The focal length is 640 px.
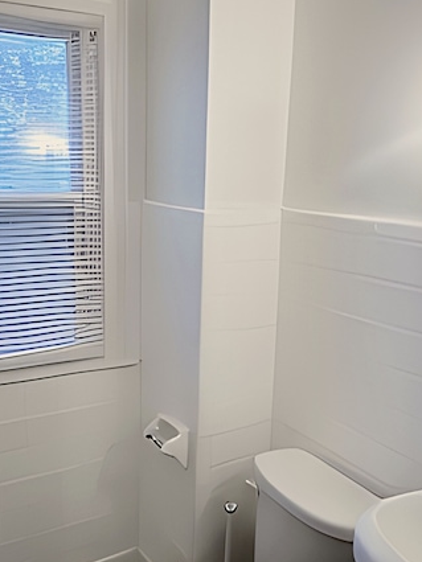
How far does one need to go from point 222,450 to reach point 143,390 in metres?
0.39

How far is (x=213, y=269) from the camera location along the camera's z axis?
1906 mm

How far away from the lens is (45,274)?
203 centimetres

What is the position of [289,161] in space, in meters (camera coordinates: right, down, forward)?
(0.24, -0.36, 1.99)

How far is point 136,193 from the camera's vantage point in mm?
2136

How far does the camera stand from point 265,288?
6.65 ft

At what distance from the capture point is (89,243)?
82.4 inches

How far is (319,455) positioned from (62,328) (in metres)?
0.91

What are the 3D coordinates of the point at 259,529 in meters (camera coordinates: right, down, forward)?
(0.14, 0.70, 1.77)

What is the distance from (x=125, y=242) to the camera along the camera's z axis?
7.02 ft

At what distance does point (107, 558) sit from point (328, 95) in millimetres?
1765

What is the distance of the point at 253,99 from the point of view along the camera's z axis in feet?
6.24

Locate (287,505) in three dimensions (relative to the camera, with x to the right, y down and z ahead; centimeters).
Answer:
(20, 59, 165)

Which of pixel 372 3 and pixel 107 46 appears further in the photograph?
pixel 107 46

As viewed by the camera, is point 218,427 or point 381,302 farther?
point 218,427

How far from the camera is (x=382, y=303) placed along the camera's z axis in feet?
5.56

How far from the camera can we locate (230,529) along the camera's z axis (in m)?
2.06

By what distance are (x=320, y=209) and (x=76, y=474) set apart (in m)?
1.22

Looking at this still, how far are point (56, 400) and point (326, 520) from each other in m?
0.98

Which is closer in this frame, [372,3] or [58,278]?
[372,3]

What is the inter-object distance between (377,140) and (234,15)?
0.54 m
